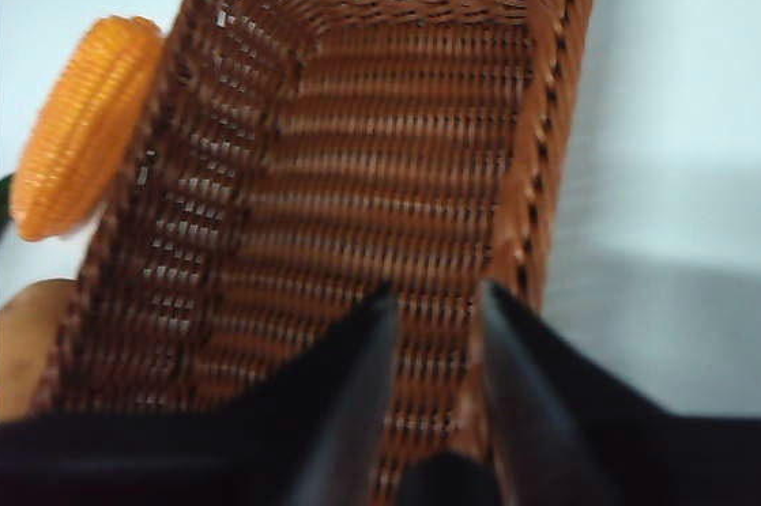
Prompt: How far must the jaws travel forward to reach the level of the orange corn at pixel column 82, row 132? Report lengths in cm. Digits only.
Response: 19.1

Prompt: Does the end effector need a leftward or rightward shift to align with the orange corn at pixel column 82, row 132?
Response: left

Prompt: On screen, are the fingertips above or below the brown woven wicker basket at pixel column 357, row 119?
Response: Below.

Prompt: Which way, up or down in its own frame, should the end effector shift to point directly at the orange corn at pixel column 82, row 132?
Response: down

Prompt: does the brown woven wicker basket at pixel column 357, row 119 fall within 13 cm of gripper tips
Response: No.

